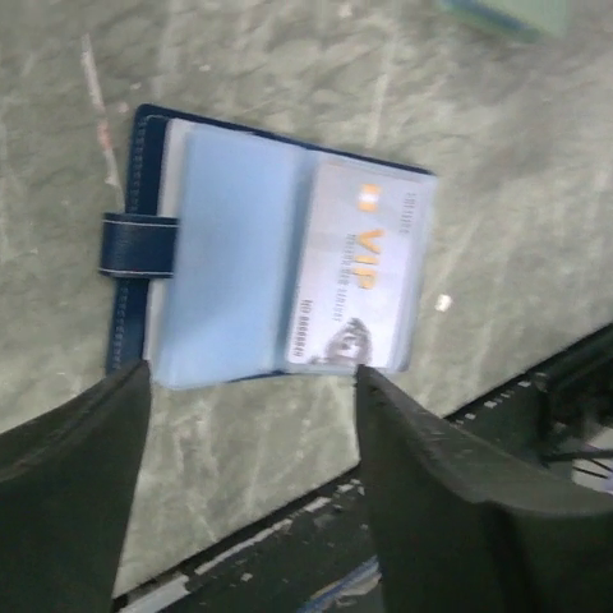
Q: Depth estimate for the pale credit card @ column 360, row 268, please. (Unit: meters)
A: 0.243 m.
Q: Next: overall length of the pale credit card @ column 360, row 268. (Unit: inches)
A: 3.6 in.
